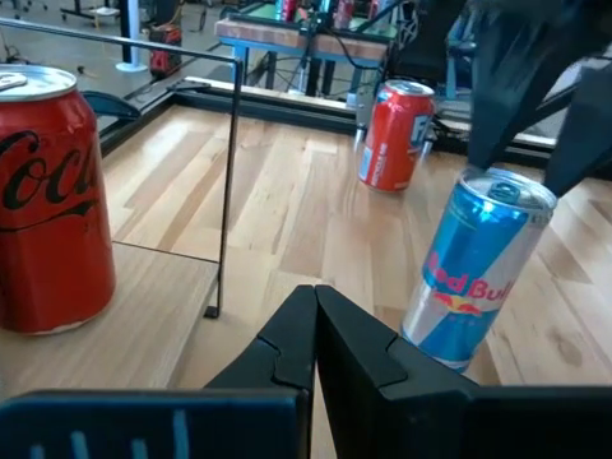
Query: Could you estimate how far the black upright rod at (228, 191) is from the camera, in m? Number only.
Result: 0.247
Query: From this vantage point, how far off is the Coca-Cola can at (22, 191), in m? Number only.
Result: 0.158
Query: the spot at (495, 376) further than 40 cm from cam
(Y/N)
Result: N
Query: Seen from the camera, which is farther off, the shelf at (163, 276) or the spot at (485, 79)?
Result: shelf at (163, 276)
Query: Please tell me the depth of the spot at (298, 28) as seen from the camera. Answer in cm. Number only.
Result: 158.6
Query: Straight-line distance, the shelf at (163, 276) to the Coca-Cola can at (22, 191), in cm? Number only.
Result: 11.5
